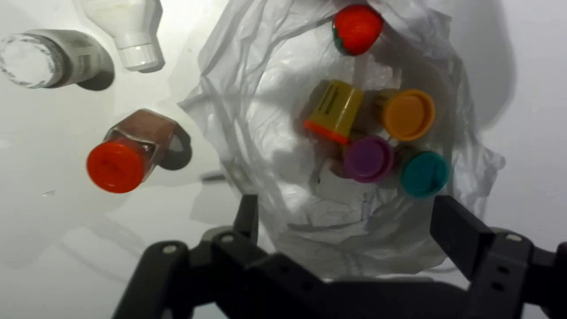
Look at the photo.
When the red strawberry at <359, 28> and the spot at <198, 251> are compared by camera distance, the farther is the red strawberry at <359, 28>.
A string stretched from the red strawberry at <359, 28> to the yellow tub at <338, 108> would measure 0.08 m.
A string stretched from the spot at <315, 136> to the spot at <518, 119> would measure 0.25 m.
Seen from the camera, the yellow tub at <338, 108> lies at a depth of 0.33 m.
